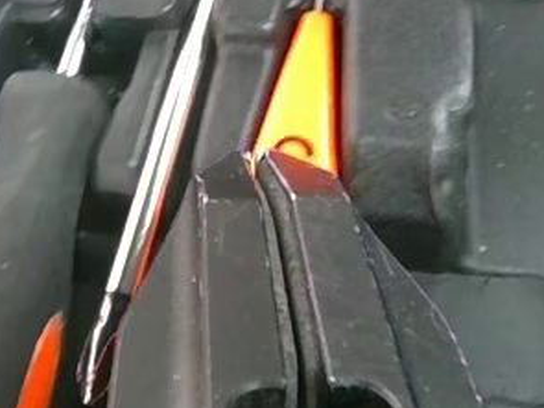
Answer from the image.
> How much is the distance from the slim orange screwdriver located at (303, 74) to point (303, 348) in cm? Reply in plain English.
That's roughly 6.1cm.
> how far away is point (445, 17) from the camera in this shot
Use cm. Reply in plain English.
That's 11.7cm.
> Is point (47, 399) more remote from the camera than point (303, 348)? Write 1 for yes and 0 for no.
1
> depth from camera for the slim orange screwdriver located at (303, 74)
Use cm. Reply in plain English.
It's about 11.5cm away.
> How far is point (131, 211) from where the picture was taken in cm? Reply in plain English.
Estimated at 10.9cm.
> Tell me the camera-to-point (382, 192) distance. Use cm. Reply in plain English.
That's 10.6cm.
